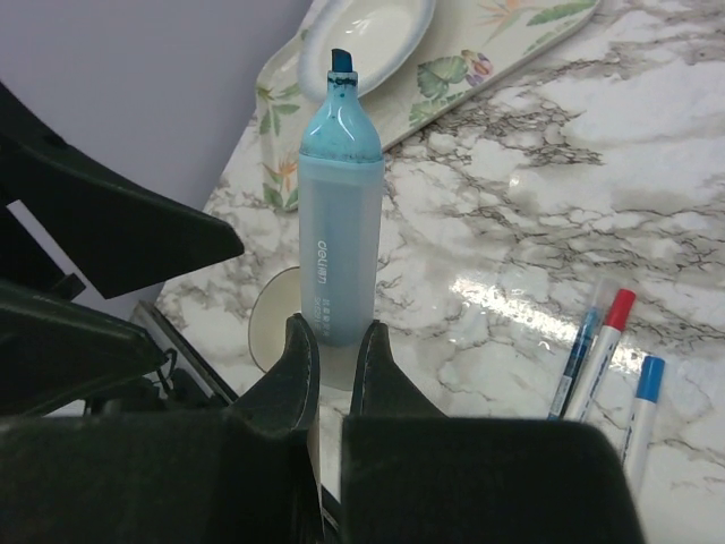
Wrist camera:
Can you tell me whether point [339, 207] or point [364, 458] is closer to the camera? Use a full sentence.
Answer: Depth-wise, of point [339, 207] and point [364, 458], the nearer is point [364, 458].
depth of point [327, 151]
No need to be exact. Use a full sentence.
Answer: The distance from the camera to point [327, 151] is 108 millimeters.
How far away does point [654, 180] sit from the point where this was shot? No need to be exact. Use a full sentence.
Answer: Point [654, 180] lies at roughly 343 millimeters from the camera.
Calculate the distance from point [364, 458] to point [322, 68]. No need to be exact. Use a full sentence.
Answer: From point [364, 458] to point [322, 68] it is 627 millimeters.
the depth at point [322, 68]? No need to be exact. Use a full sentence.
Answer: Looking through the camera, point [322, 68] is about 587 millimeters away.
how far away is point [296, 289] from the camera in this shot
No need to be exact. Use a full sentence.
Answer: Looking through the camera, point [296, 289] is about 472 millimeters away.
